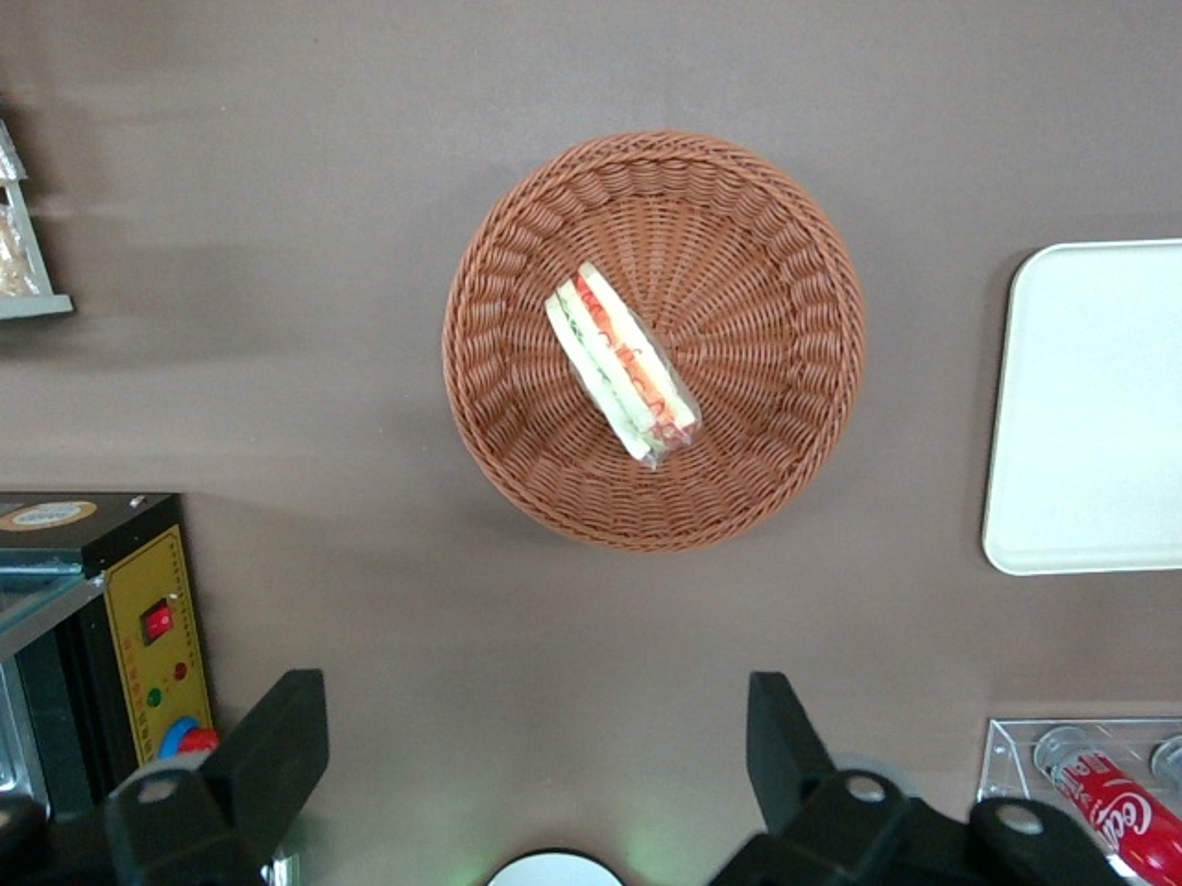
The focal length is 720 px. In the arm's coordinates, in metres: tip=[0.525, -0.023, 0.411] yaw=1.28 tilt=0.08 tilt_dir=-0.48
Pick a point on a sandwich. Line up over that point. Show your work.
Sandwich: pixel (625, 362)
Where the gripper would land: (584, 398)
Error right in the picture ≈ 0.028 m
Error up in the picture ≈ 0.036 m
Picture right, in the arm's axes = (cos(yaw), sin(yaw)) = (cos(1.28), sin(1.28)) = (0.287, 0.958)
Picture up, in the arm's axes = (-sin(yaw), cos(yaw)) = (-0.958, 0.287)
Move = error right × picture right + error up × picture up = 0.028 × (0.287, 0.958) + 0.036 × (-0.958, 0.287) = (-0.026, 0.037) m
Target = tip + move = (0.525, -0.023) + (-0.026, 0.037) = (0.499, 0.014) m
Distance to move = √((-0.026)² + 0.037²) = 0.045 m
Lined up before the move (within 0.02 m)? 0.045 ≥ 0.02, so no
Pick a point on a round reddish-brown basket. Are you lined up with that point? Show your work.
Round reddish-brown basket: pixel (776, 240)
Where the gripper would land: (584, 398)
Error right in the picture ≈ 0.136 m
Error up in the picture ≈ 0.113 m
Picture right, in the arm's axes = (cos(yaw), sin(yaw)) = (cos(1.28), sin(1.28)) = (0.287, 0.958)
Picture up, in the arm's axes = (-sin(yaw), cos(yaw)) = (-0.958, 0.287)
Move = error right × picture right + error up × picture up = 0.136 × (0.287, 0.958) + 0.113 × (-0.958, 0.287) = (-0.069, 0.163) m
Target = tip + move = (0.525, -0.023) + (-0.069, 0.163) = (0.456, 0.140) m
Distance to move = √((-0.069)² + 0.163²) = 0.177 m
Lined up (within 0.02 m)? 0.177 ≥ 0.02, so no
